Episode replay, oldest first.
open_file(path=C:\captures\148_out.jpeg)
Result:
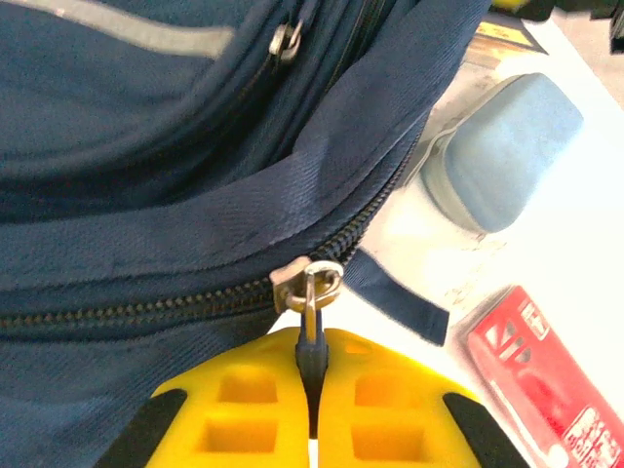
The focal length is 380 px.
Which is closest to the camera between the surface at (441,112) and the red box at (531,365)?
The red box at (531,365), by the look of it.
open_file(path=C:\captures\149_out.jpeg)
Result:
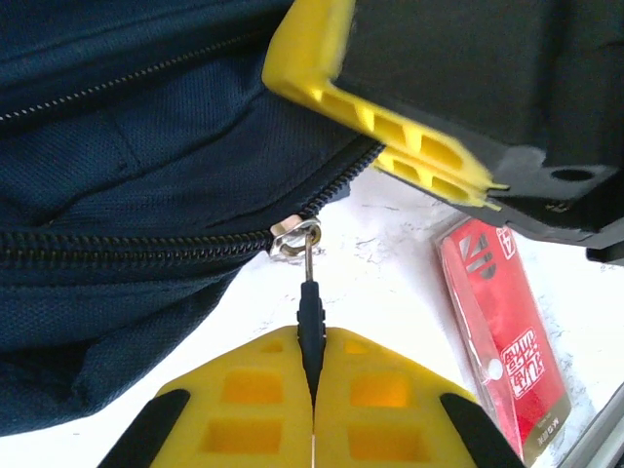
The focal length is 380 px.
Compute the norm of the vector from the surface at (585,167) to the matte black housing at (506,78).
Just about 0.018 metres.
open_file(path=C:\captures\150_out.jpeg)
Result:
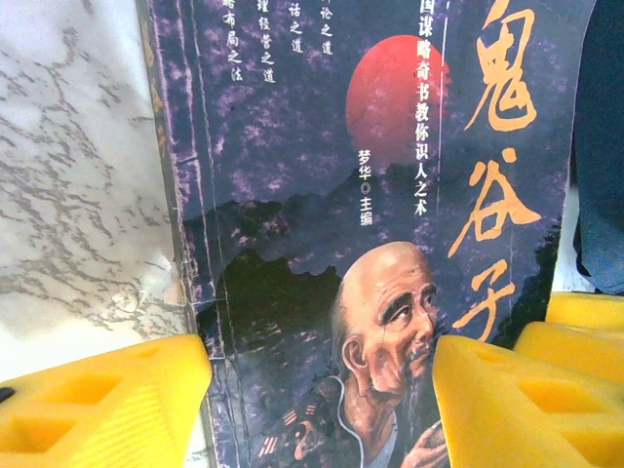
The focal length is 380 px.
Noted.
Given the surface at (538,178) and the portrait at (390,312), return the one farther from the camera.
The surface at (538,178) is the more distant one.
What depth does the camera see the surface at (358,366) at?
About 0.119 metres.
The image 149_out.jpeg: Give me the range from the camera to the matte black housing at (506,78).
Around 0.057 metres.
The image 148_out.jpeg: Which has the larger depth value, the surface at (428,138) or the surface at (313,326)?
My answer is the surface at (428,138).
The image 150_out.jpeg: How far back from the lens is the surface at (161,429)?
Roughly 0.072 metres from the viewpoint.
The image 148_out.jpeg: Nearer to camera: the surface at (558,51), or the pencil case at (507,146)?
I'd say the pencil case at (507,146).
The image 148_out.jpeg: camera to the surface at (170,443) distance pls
Maybe 0.051 metres.
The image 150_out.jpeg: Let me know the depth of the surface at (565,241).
Depth: 0.210 metres.
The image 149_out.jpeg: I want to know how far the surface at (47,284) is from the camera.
Its depth is about 0.082 metres.
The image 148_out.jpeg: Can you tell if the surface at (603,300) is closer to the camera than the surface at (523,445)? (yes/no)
No.
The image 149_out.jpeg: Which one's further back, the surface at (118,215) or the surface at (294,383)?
Farther: the surface at (118,215)
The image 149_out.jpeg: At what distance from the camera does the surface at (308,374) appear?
0.070 metres.
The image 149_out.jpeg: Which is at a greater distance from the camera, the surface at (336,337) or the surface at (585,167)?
The more distant is the surface at (336,337).
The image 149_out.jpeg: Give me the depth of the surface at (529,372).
Estimated at 0.247 metres.
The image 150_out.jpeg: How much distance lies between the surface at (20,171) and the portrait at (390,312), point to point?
About 0.101 metres.
